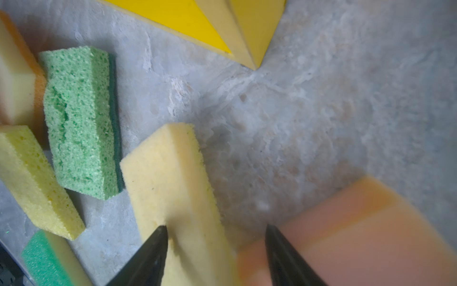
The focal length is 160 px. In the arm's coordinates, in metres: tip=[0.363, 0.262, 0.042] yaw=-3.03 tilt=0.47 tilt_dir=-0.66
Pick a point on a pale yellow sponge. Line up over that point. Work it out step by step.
Pale yellow sponge: pixel (27, 176)
Spot straight below the gripper: (227, 209)
Error right in the image ~ -0.179 m
Error up in the image ~ 0.015 m
Image right, in the arm's axes = (cos(yaw), sin(yaw)) = (cos(-3.03), sin(-3.03)) = (-0.994, -0.111)
Image up, in the arm's axes = (-sin(yaw), cos(yaw)) = (0.111, -0.994)
Move = error right * image right + error up * image up = -0.179 * (-0.994, -0.111) + 0.015 * (0.111, -0.994) = (0.180, 0.005) m
New position = tip + move = (0.363, 0.262) + (0.180, 0.005) = (0.543, 0.267) m
Distance to move = sqrt(0.180**2 + 0.005**2) = 0.180 m
Lined up already (within 0.02 m)? 0.180 >= 0.02, so no
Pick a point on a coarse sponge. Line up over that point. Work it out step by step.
Coarse sponge: pixel (80, 96)
Spot straight below the gripper: (227, 209)
Error right in the image ~ -0.115 m
Error up in the image ~ 0.079 m
Image right, in the arm's axes = (cos(yaw), sin(yaw)) = (cos(-3.03), sin(-3.03)) = (-0.994, -0.111)
Image up, in the arm's axes = (-sin(yaw), cos(yaw)) = (0.111, -0.994)
Move = error right * image right + error up * image up = -0.115 * (-0.994, -0.111) + 0.079 * (0.111, -0.994) = (0.123, -0.066) m
New position = tip + move = (0.363, 0.262) + (0.123, -0.066) = (0.486, 0.196) m
Distance to move = sqrt(0.123**2 + (-0.066)**2) = 0.140 m
Lined up already (within 0.02 m)? 0.140 >= 0.02, so no
